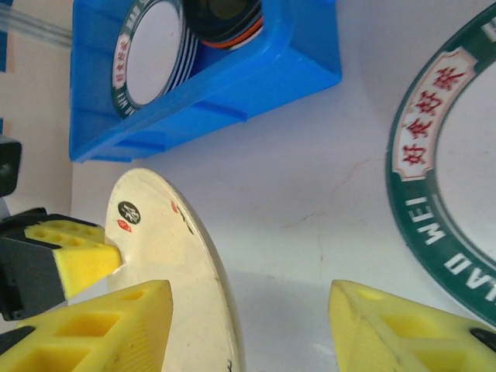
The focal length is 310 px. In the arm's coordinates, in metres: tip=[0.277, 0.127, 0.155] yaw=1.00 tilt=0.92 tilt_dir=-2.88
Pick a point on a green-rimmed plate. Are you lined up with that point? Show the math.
Green-rimmed plate: at (422, 194)
Where the gripper would land, going straight down: (404, 254)
Offset right in the image: about 0.015 m
Offset up in the image: about 0.037 m
Image right, in the arm's axes = (cos(yaw), sin(yaw)) = (cos(1.00), sin(1.00)) = (0.540, 0.841)
Image up, in the arm's axes = (-sin(yaw), cos(yaw)) = (-0.841, 0.540)
Move = offset right * image right + offset up * image up = 0.015 * (0.540, 0.841) + 0.037 * (-0.841, 0.540) = (-0.023, 0.033) m
Goal = tip + move = (0.277, 0.127) + (-0.023, 0.033) = (0.254, 0.160) m
Distance to move = sqrt((-0.023)^2 + 0.033^2) = 0.040 m
Lined up (within 0.02 m)? 0.040 >= 0.02, so no
